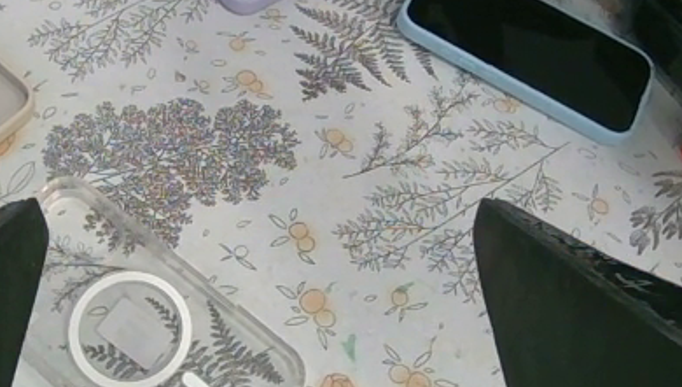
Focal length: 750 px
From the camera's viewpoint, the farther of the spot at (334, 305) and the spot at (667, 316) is the spot at (334, 305).
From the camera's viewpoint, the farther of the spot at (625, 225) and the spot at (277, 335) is the spot at (625, 225).
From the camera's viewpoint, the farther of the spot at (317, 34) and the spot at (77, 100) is the spot at (317, 34).
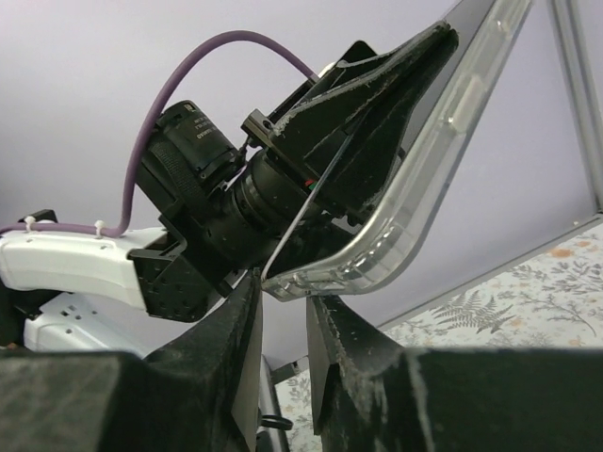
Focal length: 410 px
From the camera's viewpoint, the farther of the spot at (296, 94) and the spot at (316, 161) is the spot at (296, 94).
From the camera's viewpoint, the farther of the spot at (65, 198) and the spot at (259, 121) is the spot at (65, 198).
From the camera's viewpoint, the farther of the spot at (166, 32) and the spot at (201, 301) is the spot at (166, 32).
